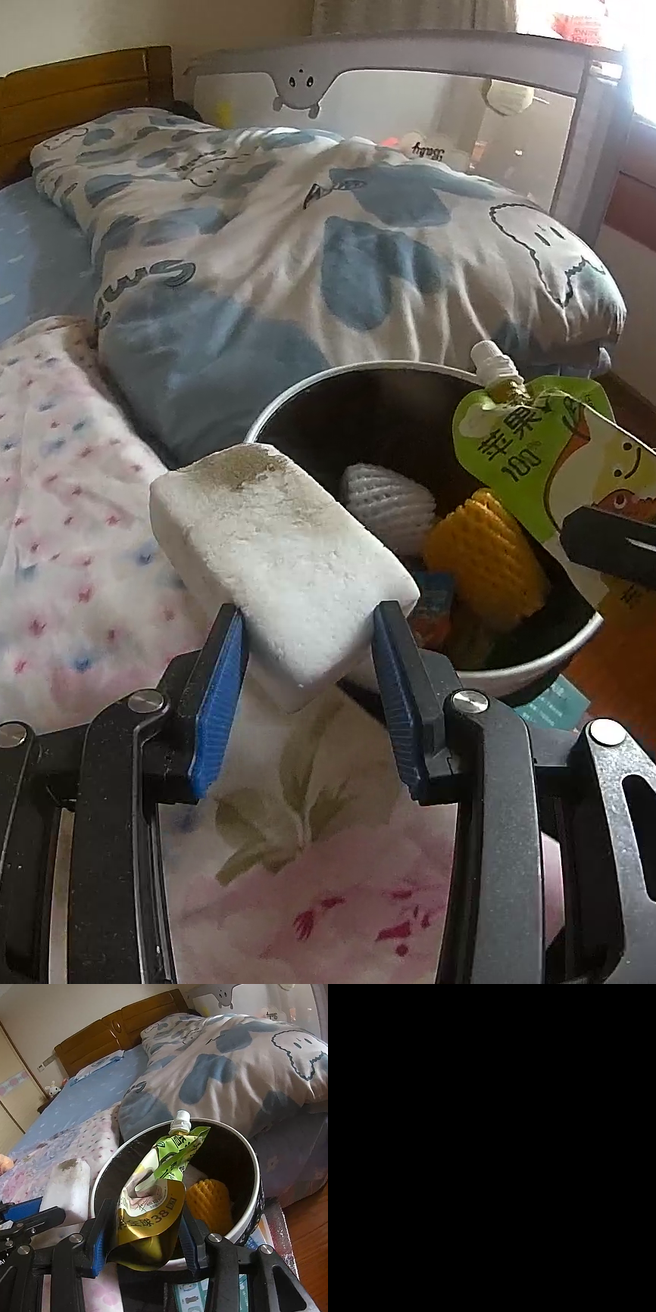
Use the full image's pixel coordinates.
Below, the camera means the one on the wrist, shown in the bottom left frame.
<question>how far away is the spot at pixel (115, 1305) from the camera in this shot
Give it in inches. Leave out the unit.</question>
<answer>4.9</answer>
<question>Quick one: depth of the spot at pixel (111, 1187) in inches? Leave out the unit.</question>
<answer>9.6</answer>
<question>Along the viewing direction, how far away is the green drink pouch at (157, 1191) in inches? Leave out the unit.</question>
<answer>4.6</answer>
